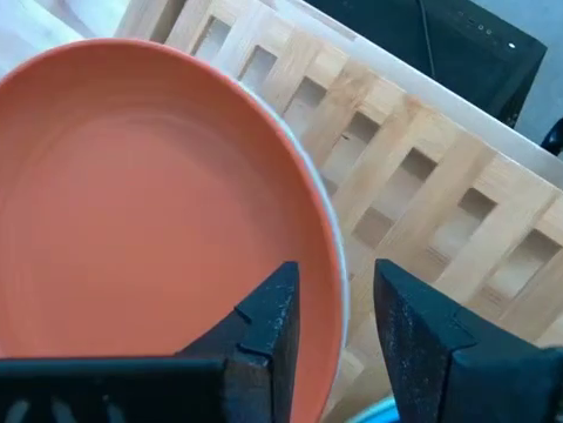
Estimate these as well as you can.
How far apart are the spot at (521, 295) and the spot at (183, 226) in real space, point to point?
14.1 centimetres

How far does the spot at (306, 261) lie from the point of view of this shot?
14.3 centimetres

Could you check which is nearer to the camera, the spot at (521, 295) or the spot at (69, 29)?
The spot at (521, 295)

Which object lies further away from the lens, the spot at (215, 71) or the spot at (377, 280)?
The spot at (215, 71)

